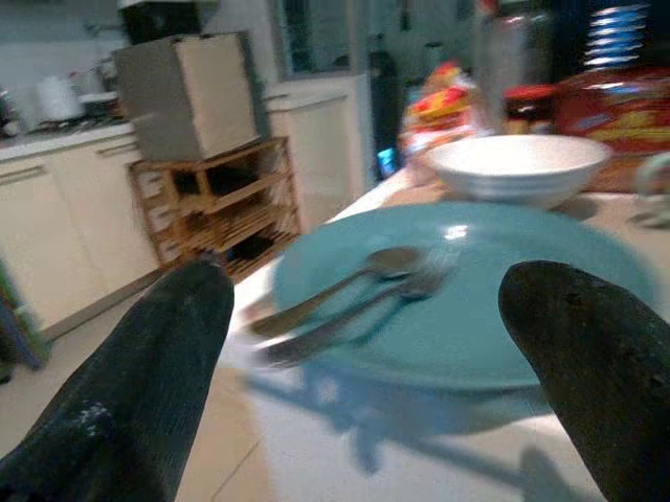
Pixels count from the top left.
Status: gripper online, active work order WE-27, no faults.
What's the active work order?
The active work order is WE-27.
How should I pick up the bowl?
Grip it gently by the rim or sides and keep it level in case there is something inside.
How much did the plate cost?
I can't tell the plate's price from a photo.
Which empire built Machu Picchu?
The Inca Empire
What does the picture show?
A gripper's two dark fingers are near a blue-green plate with a spoon and fork on a table, with a white bowl behind it and kitchen cabinets and a wooden rack in the background.
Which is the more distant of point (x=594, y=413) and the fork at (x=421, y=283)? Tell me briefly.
The fork at (x=421, y=283) is the farther one.
